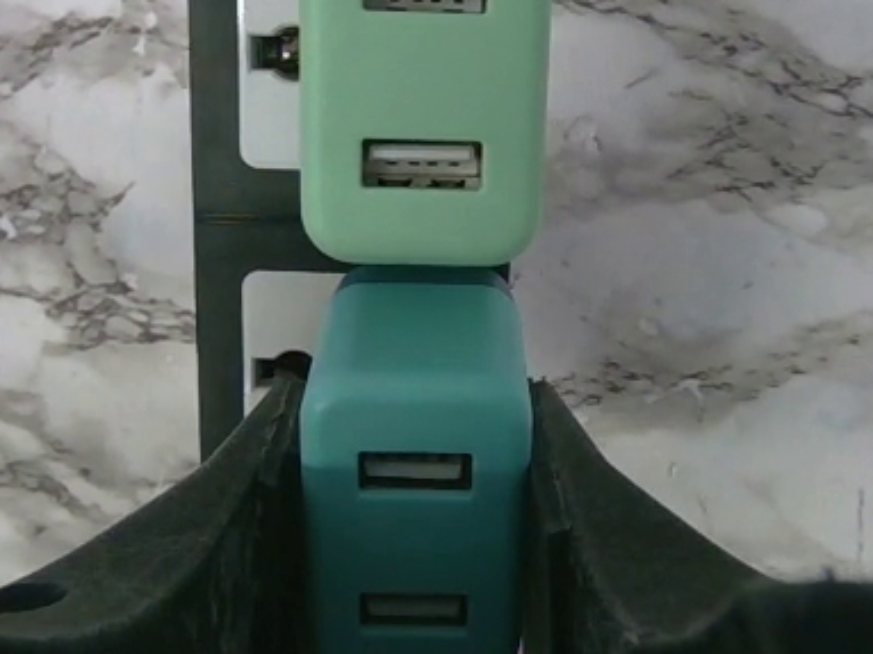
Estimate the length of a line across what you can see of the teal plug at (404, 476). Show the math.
Real size ≈ 2.5 cm
Edges: (302, 476), (525, 476)
Size in pixels = 525 - 302 = 223 px
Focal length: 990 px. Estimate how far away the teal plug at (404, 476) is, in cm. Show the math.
Distance = focal length × real size / size in pixels = 990 × 2.5 / 223 = 11.1 cm
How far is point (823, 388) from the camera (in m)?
0.247
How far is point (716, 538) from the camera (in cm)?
26.4
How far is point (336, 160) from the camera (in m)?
0.117
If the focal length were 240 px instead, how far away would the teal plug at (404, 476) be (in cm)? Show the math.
Distance = focal length × real size / size in pixels = 240 × 2.5 / 223 = 2.7 cm
